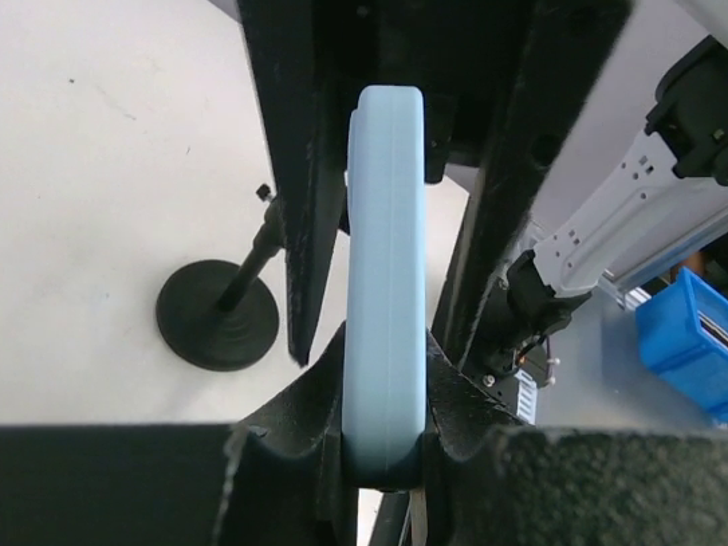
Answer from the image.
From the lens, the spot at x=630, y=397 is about 76.1 centimetres away.
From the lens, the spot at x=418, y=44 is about 14.3 centimetres away.
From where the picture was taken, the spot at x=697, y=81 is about 37.2 centimetres away.
